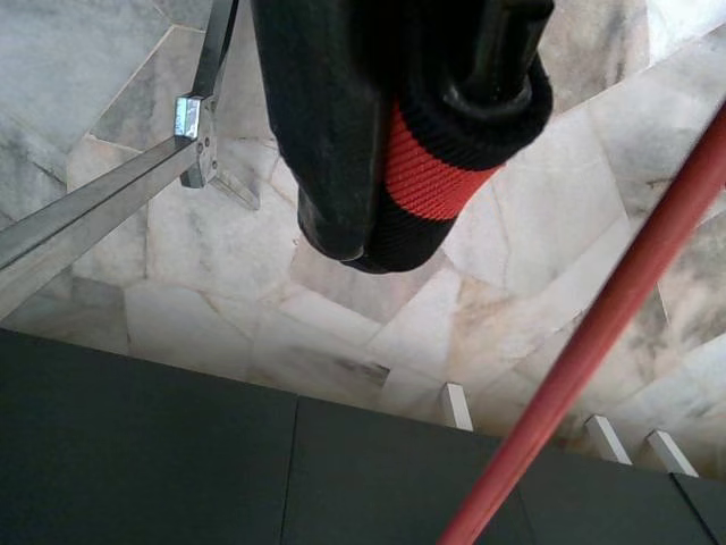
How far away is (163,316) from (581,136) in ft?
2.690

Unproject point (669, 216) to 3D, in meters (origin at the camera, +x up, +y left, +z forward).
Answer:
(0.007, -0.041, 0.061)

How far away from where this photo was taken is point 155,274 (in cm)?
81.9

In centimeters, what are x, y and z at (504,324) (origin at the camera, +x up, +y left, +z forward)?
(-11.3, -27.3, 88.9)

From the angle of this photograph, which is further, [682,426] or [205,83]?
[682,426]

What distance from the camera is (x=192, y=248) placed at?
77.9 cm

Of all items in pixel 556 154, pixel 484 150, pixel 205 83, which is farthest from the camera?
pixel 556 154

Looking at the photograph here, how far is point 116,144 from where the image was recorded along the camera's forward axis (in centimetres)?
80.8

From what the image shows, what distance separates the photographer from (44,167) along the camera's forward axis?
82.9 centimetres

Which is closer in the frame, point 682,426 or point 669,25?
point 669,25

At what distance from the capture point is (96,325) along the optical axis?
905 mm

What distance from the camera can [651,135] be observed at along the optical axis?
75.7 cm

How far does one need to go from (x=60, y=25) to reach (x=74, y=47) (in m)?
0.029

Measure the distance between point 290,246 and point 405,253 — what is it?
2.346 ft

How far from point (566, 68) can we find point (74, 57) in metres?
0.737

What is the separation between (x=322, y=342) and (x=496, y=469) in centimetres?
82.9

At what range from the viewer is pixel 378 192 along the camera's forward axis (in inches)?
2.56

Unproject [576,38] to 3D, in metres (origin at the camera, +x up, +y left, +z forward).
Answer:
(0.333, -0.313, 0.670)

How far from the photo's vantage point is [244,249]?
2.566ft

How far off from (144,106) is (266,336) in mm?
462

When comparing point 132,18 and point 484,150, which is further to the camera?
point 132,18

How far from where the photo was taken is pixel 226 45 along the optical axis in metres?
0.565

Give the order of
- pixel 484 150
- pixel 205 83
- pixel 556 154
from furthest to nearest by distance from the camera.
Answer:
pixel 556 154 → pixel 205 83 → pixel 484 150
